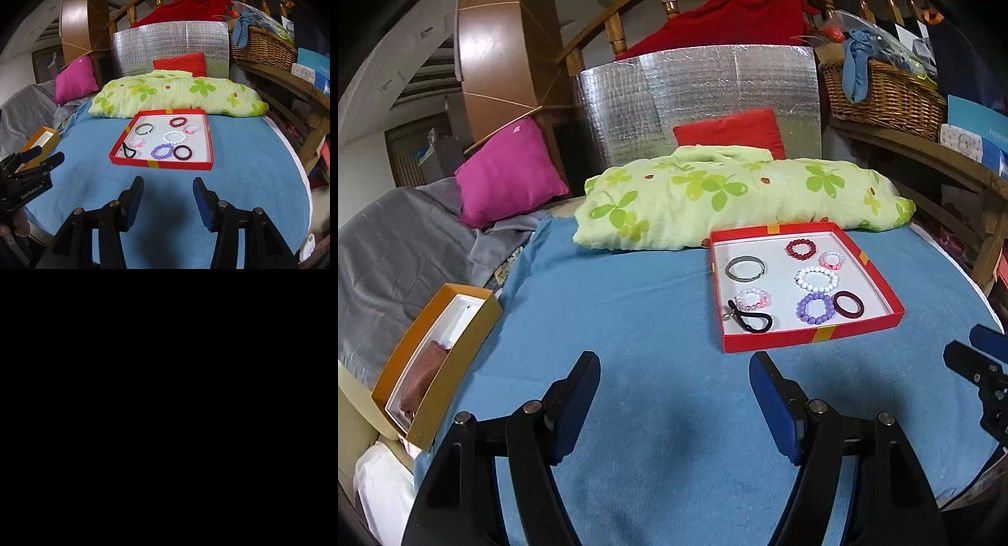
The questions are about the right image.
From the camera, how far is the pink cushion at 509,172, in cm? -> approx. 63.7 cm
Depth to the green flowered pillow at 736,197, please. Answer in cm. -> approx. 45.3 cm
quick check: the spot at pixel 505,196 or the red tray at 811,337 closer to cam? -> the red tray at 811,337
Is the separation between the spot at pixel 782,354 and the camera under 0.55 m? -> yep
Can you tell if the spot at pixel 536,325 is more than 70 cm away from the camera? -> nope
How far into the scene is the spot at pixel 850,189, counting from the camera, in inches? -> approx. 16.6 in
